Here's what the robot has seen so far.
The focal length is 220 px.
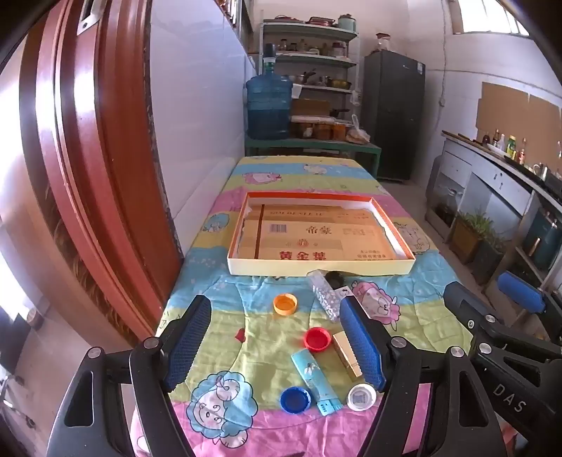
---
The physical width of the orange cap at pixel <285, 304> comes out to 32 millimeters.
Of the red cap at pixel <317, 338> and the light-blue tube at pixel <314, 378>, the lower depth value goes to the light-blue tube.
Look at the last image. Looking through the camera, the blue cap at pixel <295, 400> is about 178 millimeters away.
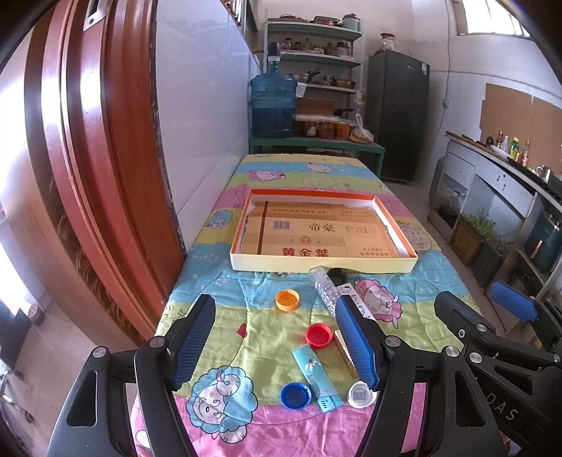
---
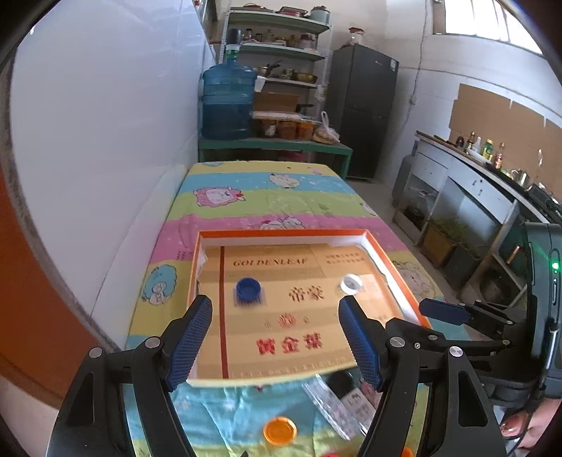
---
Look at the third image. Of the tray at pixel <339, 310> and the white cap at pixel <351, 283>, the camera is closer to the tray.
